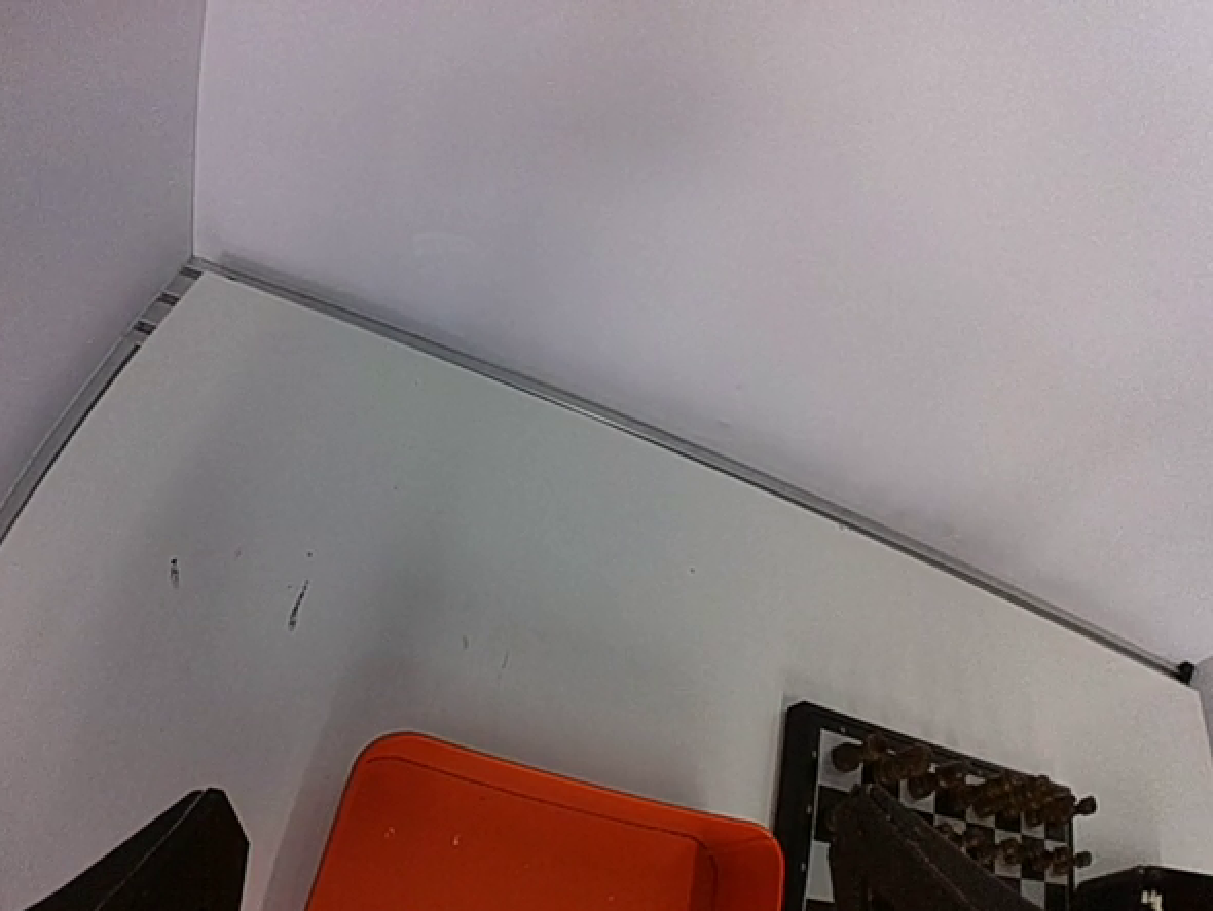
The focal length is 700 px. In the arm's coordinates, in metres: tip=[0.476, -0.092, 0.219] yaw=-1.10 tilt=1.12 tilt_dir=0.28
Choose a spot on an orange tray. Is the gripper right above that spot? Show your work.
Orange tray: at (475, 868)
Spot straight below the gripper: (353, 894)
Offset right in the picture ≈ 0.052 m
Offset up in the picture ≈ 0.016 m
Picture right, in the arm's axes = (cos(yaw), sin(yaw)) = (cos(-1.10), sin(-1.10)) = (0.454, -0.891)
Picture up, in the arm's axes = (-sin(yaw), cos(yaw)) = (0.891, 0.454)
Move = offset right × picture right + offset up × picture up = 0.052 × (0.454, -0.891) + 0.016 × (0.891, 0.454) = (0.038, -0.039) m
New position = tip + move = (0.476, -0.092) + (0.038, -0.039) = (0.514, -0.131) m
Distance to move = √(0.038² + (-0.039)²) = 0.054 m
Lined up (within 0.02 m)? 0.054 ≥ 0.02, so no
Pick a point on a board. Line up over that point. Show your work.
Board: at (813, 786)
Spot straight below the gripper: (353, 894)
Offset right in the picture ≈ 0.231 m
Offset up in the picture ≈ 0.055 m
Picture right, in the arm's axes = (cos(yaw), sin(yaw)) = (cos(-1.10), sin(-1.10)) = (0.454, -0.891)
Picture up, in the arm's axes = (-sin(yaw), cos(yaw)) = (0.891, 0.454)
Move = offset right × picture right + offset up × picture up = 0.231 × (0.454, -0.891) + 0.055 × (0.891, 0.454) = (0.154, -0.181) m
New position = tip + move = (0.476, -0.092) + (0.154, -0.181) = (0.630, -0.273) m
Distance to move = √(0.154² + (-0.181)²) = 0.238 m
Lined up to begin with (within 0.02 m)? 0.238 ≥ 0.02, so no
